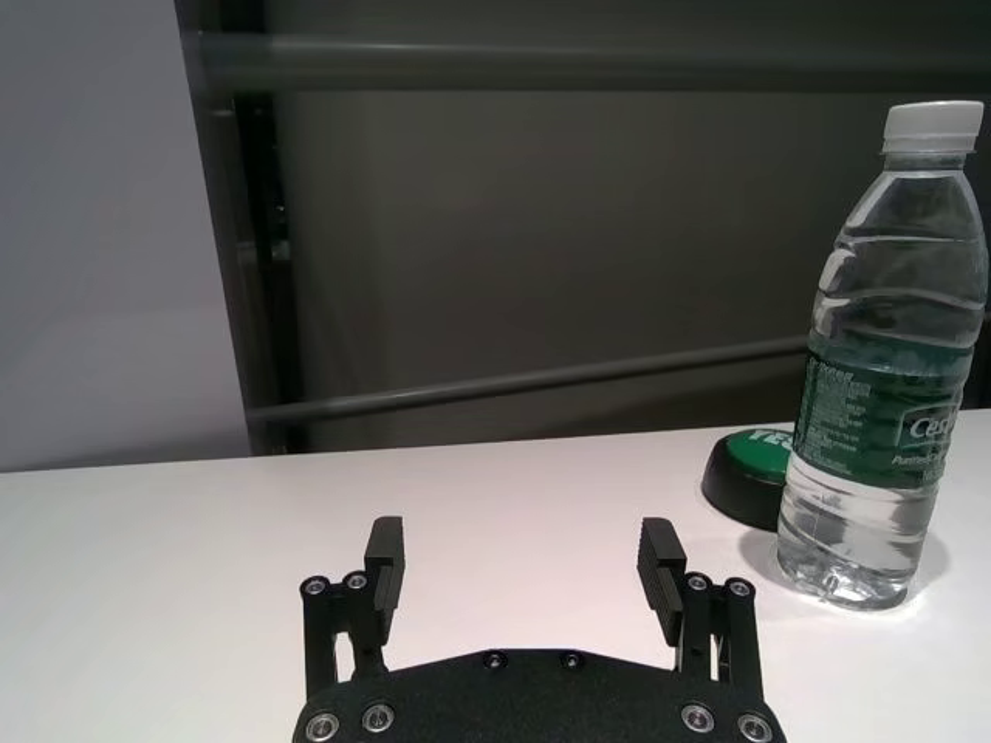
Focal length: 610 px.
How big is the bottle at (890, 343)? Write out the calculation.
Real size ≈ 22.7 cm
Opposite edges: (833, 602), (944, 103)
Size in pixels = sqrt((944 - 833)^2 + (602 - 103)^2) = 511 px
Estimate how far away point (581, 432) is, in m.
1.016
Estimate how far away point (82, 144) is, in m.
0.392
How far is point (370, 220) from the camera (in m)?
0.807
